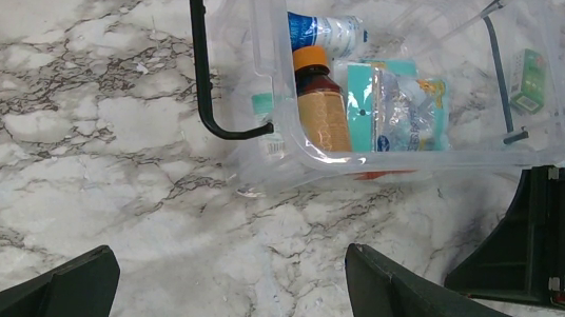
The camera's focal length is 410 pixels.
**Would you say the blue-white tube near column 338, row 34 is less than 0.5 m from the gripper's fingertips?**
Yes.

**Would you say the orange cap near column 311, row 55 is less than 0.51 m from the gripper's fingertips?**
Yes.

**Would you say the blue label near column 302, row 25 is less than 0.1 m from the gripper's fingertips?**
No.

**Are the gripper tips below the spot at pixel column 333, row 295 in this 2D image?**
No.

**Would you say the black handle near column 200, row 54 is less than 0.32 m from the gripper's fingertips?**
Yes.

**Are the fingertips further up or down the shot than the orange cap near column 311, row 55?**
Down.

